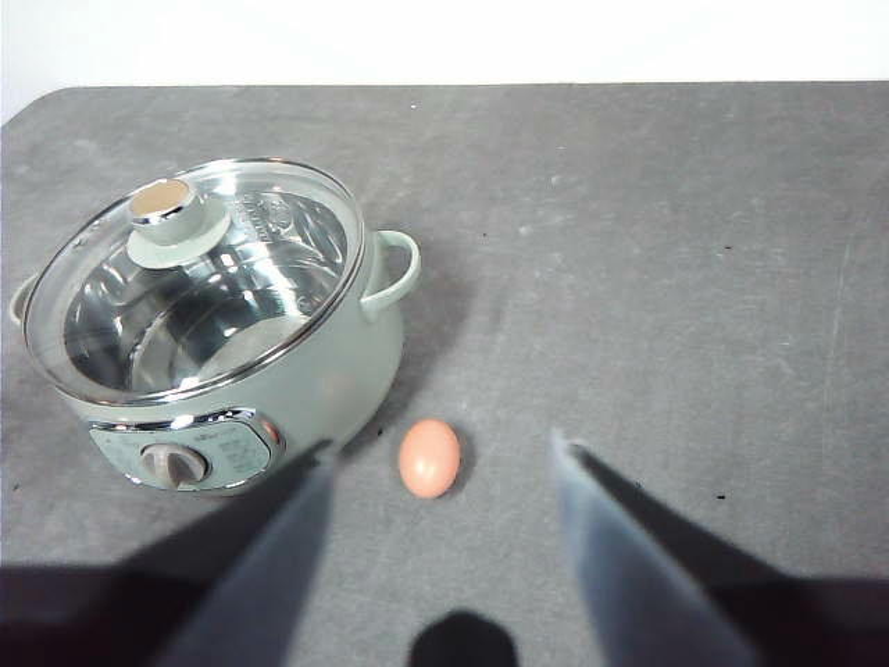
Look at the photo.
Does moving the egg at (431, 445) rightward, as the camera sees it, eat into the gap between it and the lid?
No.
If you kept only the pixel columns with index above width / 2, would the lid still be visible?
No.
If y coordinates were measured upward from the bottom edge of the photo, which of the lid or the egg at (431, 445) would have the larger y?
The lid.
